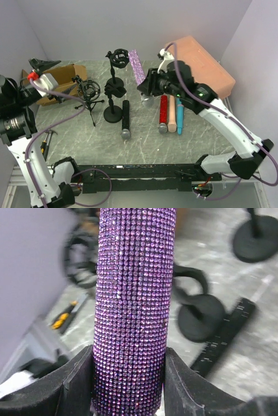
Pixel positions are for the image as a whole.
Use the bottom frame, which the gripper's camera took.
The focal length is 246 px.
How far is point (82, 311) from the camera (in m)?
0.72
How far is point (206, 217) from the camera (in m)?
0.61
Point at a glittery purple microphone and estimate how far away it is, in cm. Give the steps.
Location: (134, 293)
Edge pixels: (95, 319), (168, 322)
Apparent size = √((168 - 95)² + (322 - 319)²) = 73 px
Physical size ≈ 3.7 cm
Distance = focal length × physical size / apparent size = 246 × 3.7 / 73 = 12.5 cm
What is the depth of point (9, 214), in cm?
60.3
